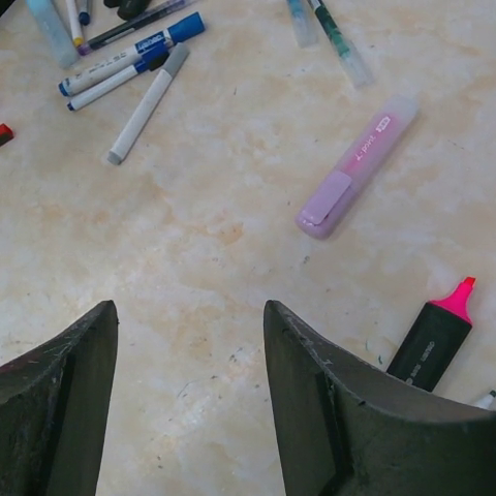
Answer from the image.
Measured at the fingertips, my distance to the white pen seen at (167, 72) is 12 inches.
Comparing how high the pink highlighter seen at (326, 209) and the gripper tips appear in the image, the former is higher.
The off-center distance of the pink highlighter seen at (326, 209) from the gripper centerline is 3 inches to the right.
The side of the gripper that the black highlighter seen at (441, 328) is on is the right.
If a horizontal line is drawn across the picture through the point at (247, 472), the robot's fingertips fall above it.
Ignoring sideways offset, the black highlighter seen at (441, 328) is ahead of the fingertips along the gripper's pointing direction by 2 inches.
